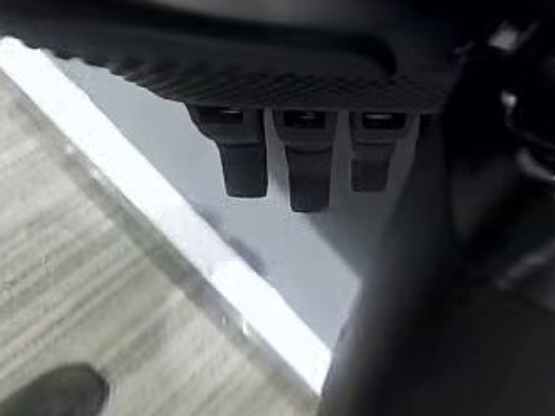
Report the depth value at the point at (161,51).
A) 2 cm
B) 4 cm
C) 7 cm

C) 7 cm

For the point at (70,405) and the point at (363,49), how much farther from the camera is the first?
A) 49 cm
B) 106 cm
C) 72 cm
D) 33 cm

A) 49 cm

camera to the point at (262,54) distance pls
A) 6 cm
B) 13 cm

A) 6 cm

